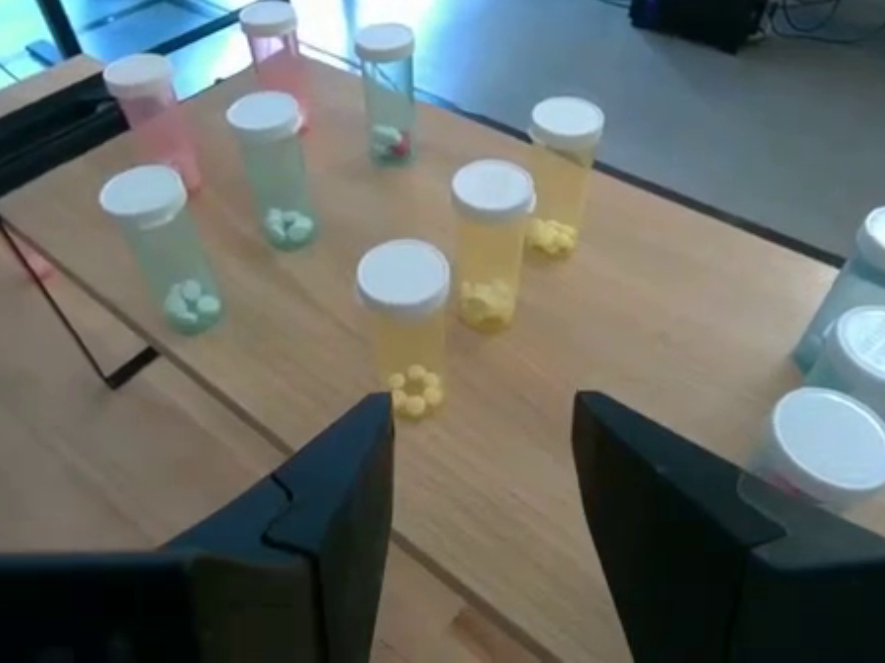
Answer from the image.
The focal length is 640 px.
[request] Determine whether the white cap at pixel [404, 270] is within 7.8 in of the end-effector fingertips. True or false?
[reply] true
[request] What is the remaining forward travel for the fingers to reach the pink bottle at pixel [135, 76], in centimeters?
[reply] 18.4 cm
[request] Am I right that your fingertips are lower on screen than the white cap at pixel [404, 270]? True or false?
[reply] true
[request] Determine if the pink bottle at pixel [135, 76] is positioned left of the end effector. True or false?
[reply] true
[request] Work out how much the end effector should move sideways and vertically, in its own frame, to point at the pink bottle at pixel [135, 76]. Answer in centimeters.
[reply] left 13.3 cm and up 5.3 cm
